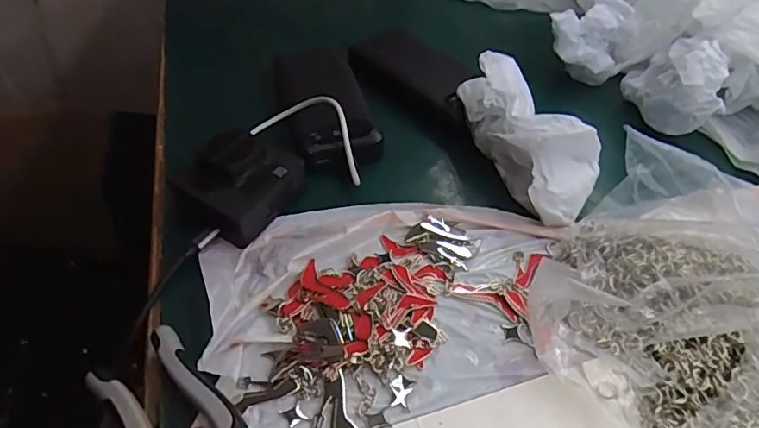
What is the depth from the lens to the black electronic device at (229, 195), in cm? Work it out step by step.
Edge pixels: (301, 158), (222, 238)
True size across the line of sight ≈ 8.5 cm
Size in pixels = √((301 - 222)² + (238 - 158)²) = 112 px
Focal length ≈ 520 px
Distance = focal length · true size / size in pixels = 520 · 8.5 / 112 = 39.5 cm
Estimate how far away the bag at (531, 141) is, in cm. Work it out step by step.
Edge pixels: (460, 84), (589, 196)
True size across the line of sight ≈ 13.5 cm
Size in pixels = √((589 - 460)² + (196 - 84)²) = 171 px
Distance = focal length · true size / size in pixels = 520 · 13.5 / 171 = 41.1 cm
